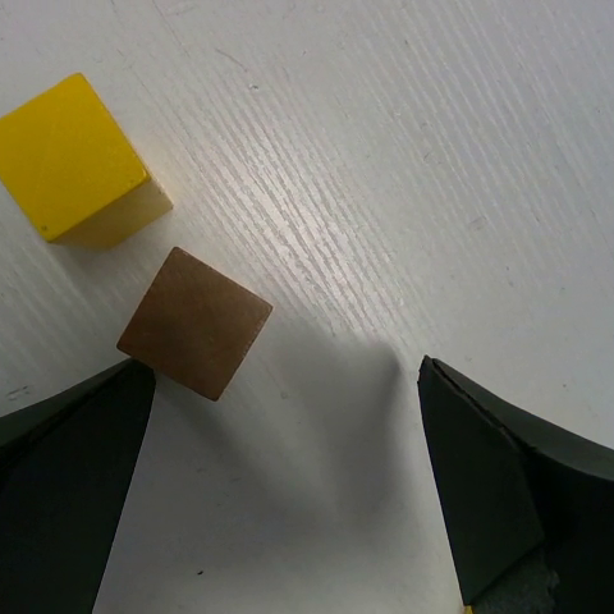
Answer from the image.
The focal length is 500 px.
### Supposing the image were spun a quarter turn four times, would the yellow cube at (x=70, y=160) lie to the left or right of the brown cube at (x=195, y=322)?
left

### A point one quarter of the way from the brown cube at (x=195, y=322) toward the yellow cube at (x=70, y=160) lies on which side of the brown cube at (x=195, y=322), left or right?
left

### Suppose the photo is turned upside down. Does the brown cube at (x=195, y=322) end up nearer the bottom than the yellow cube at (x=70, y=160)?
no

